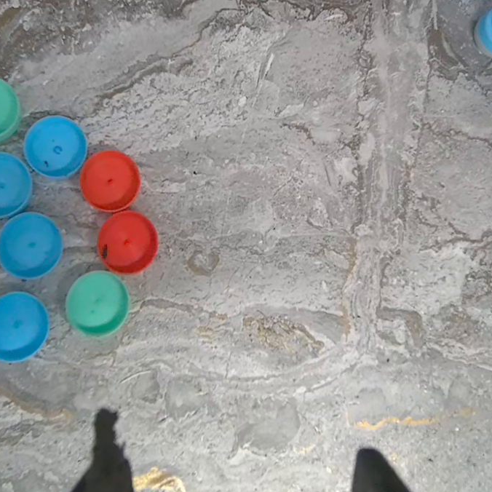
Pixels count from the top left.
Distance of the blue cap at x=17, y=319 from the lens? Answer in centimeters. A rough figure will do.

20 centimeters

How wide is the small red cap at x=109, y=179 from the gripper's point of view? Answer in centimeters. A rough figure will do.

3 centimeters

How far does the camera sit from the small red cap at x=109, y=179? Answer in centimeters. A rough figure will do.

22 centimeters

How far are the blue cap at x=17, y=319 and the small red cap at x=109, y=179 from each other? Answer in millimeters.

67 millimeters

